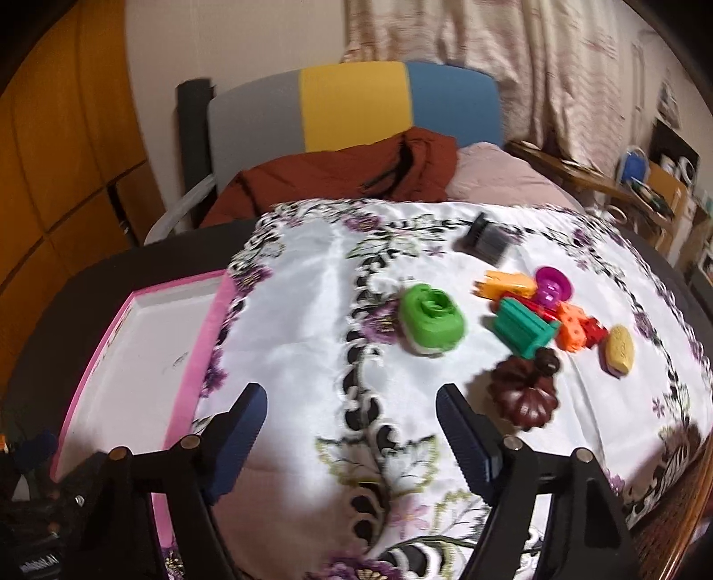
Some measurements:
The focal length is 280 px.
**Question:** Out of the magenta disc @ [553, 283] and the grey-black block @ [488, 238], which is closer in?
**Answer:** The nearer one is the magenta disc.

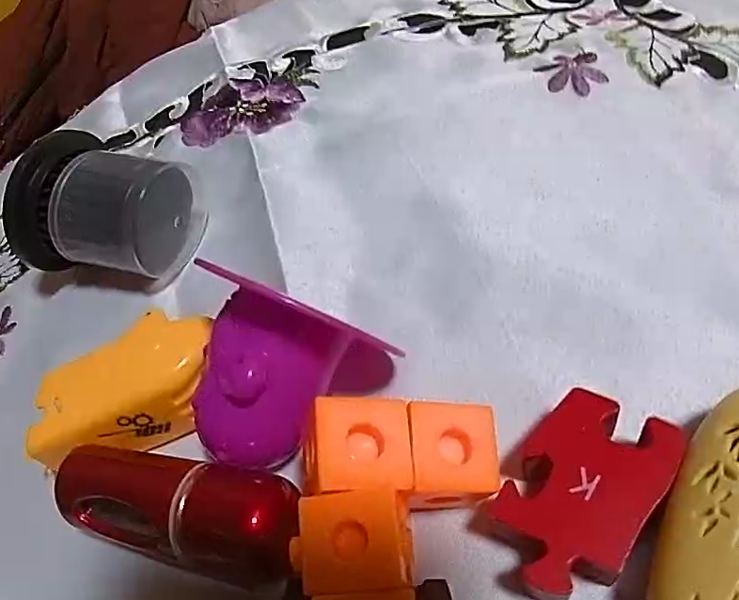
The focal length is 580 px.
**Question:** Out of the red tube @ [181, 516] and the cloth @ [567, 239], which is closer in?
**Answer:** The nearer one is the red tube.

